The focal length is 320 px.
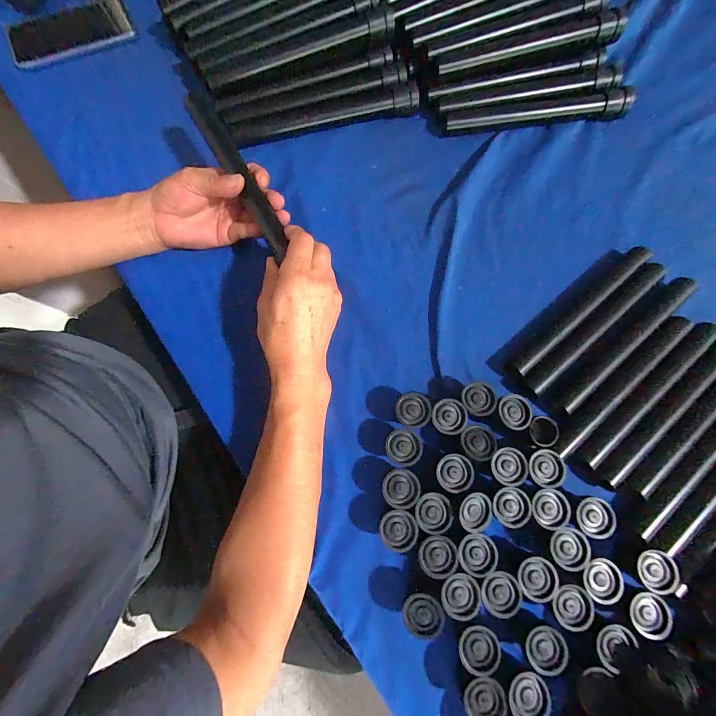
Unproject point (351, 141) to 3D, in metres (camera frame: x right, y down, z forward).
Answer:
(-0.008, -0.282, 0.412)

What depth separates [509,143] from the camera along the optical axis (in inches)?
16.46

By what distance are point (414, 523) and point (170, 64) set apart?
0.64 metres

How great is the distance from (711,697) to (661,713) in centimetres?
4.7

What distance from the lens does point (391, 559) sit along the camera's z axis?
0.31 meters

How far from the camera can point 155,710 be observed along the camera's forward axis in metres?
0.18

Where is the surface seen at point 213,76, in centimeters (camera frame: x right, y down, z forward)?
(-17.9, -34.9, 39.1)

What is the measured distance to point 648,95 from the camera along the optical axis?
0.43 meters

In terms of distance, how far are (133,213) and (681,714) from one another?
64.9cm

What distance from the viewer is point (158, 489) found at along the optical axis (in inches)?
14.67

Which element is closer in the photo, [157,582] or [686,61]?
[157,582]

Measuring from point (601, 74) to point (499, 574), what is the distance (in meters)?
0.63

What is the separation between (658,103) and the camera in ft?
1.42

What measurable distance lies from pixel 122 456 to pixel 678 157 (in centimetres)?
75.9

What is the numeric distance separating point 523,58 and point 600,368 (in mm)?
414

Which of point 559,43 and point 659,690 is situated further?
point 559,43

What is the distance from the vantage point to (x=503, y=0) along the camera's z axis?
0.42 metres

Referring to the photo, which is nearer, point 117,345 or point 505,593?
point 505,593

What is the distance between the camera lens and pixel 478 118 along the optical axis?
414 millimetres

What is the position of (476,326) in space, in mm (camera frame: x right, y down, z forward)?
(141, -37, 373)

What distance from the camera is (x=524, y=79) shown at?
420 millimetres

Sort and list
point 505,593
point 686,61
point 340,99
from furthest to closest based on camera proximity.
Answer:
point 686,61, point 340,99, point 505,593

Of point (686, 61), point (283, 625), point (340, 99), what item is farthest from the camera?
point (686, 61)
